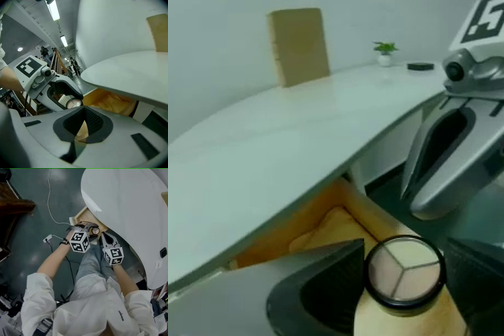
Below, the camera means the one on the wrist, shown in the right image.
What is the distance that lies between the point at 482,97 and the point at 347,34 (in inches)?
28.08

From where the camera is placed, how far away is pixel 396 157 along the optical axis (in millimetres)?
1064

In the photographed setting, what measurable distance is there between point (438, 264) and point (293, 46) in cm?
57.7

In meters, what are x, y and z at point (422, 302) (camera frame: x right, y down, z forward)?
(0.038, 0.073, 0.067)

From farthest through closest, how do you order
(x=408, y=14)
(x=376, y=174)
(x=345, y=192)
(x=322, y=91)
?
(x=376, y=174) > (x=408, y=14) > (x=322, y=91) > (x=345, y=192)

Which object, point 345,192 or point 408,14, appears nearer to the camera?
point 345,192

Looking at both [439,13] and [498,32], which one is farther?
[439,13]

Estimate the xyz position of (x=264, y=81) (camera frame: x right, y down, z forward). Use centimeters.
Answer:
(-27.1, -29.1, 57.5)

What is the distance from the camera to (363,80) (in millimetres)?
379

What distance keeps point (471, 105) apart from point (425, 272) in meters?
0.120

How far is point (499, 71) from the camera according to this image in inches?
2.30

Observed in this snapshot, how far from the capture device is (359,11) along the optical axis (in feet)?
1.769

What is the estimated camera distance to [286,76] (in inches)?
18.75

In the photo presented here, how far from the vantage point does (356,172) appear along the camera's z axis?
0.336 metres

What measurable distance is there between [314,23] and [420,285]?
624 millimetres

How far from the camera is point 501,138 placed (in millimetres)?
59

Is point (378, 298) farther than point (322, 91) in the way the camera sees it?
No

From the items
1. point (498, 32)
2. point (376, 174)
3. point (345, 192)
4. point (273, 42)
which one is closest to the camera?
point (498, 32)

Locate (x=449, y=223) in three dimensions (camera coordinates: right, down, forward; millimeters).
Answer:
(573, 313, 717)

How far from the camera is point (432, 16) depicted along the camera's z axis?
62.3cm

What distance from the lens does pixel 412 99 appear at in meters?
0.197

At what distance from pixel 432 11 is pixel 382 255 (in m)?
1.170

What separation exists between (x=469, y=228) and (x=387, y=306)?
2.942 ft
